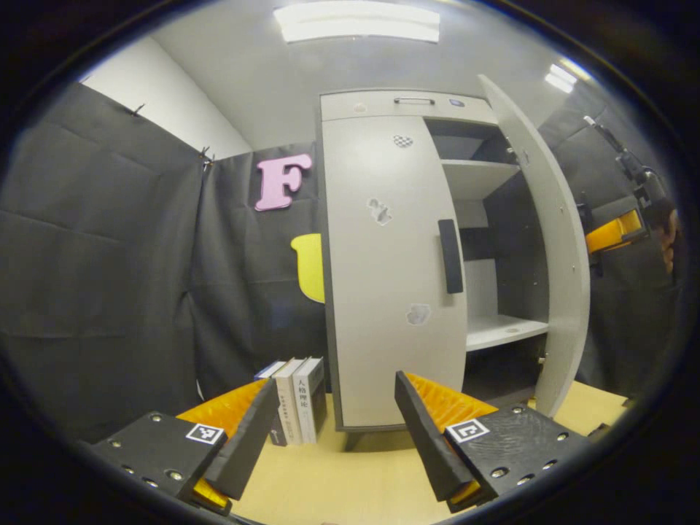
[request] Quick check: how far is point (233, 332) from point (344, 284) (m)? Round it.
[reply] Roughly 0.76 m.
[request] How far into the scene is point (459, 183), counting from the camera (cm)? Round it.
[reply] Roughly 57 cm.
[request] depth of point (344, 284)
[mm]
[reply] Approximately 423 mm.
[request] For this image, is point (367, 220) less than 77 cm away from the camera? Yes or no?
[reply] Yes
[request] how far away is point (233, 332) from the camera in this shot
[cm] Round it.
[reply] Point (233, 332) sits about 90 cm away.
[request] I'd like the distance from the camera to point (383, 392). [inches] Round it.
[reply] It's roughly 15 in from the lens.
